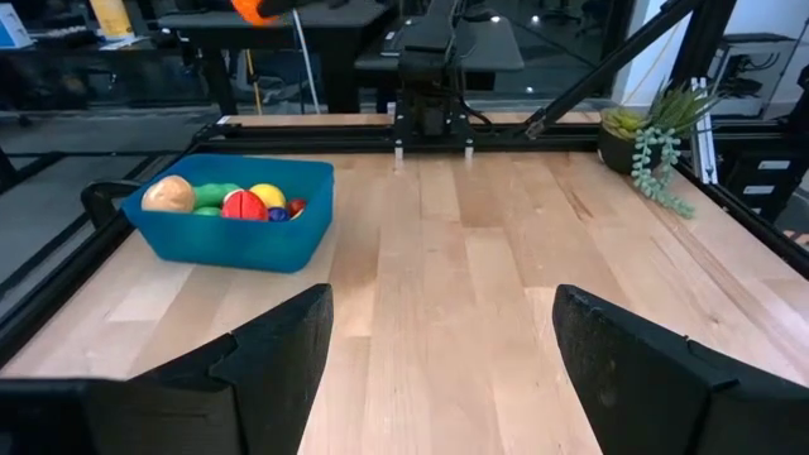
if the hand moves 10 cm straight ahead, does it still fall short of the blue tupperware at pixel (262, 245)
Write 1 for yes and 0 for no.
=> 1
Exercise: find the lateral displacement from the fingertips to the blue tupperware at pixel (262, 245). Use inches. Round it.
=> The side-to-side move that centers the gripper on the blue tupperware at pixel (262, 245) is 6 in left.
